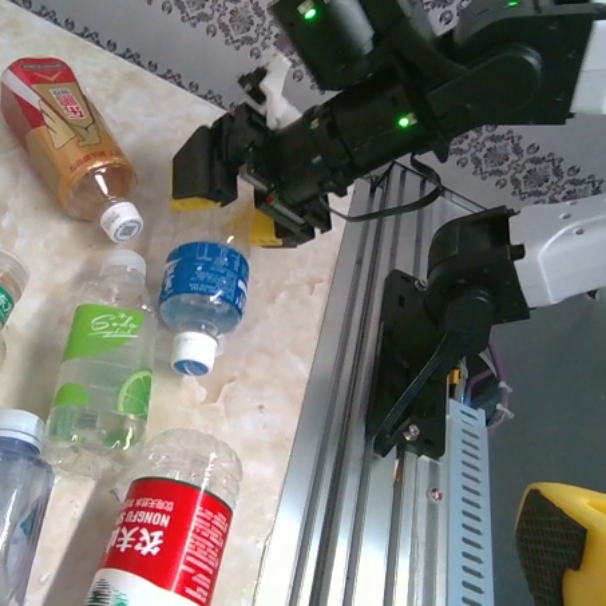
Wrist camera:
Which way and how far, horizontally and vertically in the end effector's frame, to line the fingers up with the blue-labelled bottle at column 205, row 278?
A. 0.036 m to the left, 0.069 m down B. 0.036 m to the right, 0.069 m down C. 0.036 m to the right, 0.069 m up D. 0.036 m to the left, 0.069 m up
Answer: A.
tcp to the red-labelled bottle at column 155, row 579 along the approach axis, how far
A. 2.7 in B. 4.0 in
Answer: B.
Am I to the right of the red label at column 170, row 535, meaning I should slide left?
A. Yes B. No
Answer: A.
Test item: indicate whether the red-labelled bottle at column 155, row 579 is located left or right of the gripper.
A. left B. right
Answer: A.
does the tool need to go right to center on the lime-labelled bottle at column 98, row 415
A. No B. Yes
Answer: A.
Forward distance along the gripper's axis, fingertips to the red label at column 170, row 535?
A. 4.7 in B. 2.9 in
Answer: A.
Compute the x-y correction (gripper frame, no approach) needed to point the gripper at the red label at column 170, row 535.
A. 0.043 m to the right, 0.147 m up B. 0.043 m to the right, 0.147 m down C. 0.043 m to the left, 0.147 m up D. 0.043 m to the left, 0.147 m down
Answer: D.
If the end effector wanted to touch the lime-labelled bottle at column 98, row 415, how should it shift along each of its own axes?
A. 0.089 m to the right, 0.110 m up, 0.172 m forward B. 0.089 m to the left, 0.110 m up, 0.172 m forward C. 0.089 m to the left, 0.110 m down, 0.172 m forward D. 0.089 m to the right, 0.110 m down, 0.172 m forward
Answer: C.
